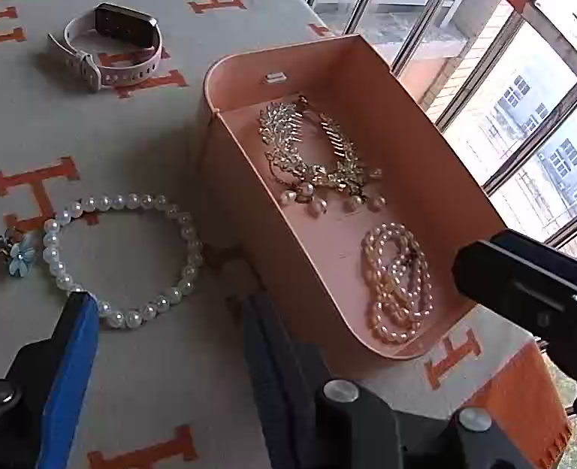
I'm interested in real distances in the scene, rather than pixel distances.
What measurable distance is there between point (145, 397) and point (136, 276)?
5.8cm

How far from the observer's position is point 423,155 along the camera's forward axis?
27.9 cm

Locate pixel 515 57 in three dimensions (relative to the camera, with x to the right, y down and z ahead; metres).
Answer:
(0.309, -0.211, 0.522)

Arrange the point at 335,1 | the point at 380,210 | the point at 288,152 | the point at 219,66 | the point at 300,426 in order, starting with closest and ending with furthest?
1. the point at 300,426
2. the point at 219,66
3. the point at 288,152
4. the point at 380,210
5. the point at 335,1

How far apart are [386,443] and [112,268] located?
0.168 meters

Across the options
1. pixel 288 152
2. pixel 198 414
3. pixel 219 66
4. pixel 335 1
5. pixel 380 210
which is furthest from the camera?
pixel 335 1

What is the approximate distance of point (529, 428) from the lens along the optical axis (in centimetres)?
24.9

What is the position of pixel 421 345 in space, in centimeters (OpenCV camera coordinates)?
(6.7, 5.4, 21.6)

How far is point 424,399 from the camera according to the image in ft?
0.766

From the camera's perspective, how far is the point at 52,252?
0.194 m

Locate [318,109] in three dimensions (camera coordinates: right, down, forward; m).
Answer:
(0.022, -0.082, 0.301)

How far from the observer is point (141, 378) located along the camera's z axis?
0.622 ft

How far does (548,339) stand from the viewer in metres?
0.129

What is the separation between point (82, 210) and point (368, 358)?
15.0cm

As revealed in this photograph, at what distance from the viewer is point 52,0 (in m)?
0.277

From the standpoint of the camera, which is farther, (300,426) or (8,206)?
(8,206)

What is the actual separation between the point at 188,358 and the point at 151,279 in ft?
0.138

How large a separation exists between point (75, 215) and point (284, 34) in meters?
0.221

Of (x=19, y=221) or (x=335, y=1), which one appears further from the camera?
(x=335, y=1)

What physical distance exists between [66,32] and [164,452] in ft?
0.810

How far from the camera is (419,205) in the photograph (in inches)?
11.41

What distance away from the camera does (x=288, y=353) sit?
0.329 feet

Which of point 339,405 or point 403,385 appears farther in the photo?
point 403,385
